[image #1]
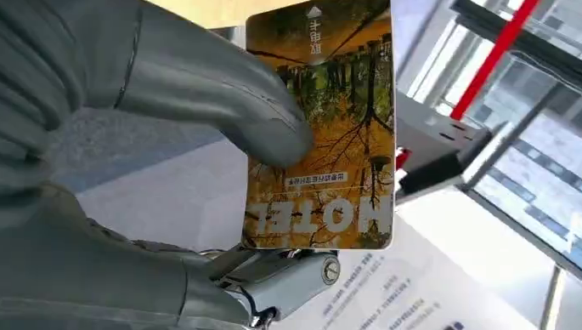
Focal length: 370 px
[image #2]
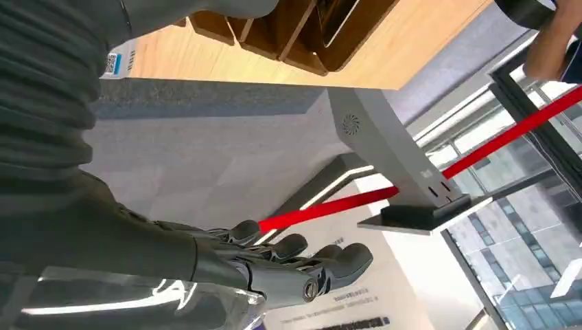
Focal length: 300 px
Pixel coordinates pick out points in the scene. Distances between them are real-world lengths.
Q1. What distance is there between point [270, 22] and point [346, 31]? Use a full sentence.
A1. From point [270, 22] to point [346, 31] it is 0.04 meters.

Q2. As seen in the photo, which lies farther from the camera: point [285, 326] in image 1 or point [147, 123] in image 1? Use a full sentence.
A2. Depth comparison of point [285, 326] in image 1 and point [147, 123] in image 1: the farther is point [285, 326] in image 1.

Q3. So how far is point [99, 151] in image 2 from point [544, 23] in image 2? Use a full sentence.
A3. Going straight from point [99, 151] in image 2 to point [544, 23] in image 2 covers 1.91 meters.

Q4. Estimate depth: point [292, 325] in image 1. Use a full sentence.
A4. Point [292, 325] in image 1 appears at a camera distance of 4.48 meters.

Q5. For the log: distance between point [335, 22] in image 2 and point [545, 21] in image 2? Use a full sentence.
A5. The straight-line distance between point [335, 22] in image 2 and point [545, 21] in image 2 is 0.83 meters.

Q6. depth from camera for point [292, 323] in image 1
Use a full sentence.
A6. The estimated depth of point [292, 323] in image 1 from the camera is 4.47 meters.

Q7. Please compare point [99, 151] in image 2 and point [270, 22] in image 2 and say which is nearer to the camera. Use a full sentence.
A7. Comparing point [99, 151] in image 2 and point [270, 22] in image 2, the smaller distance from the camera belongs to point [270, 22] in image 2.

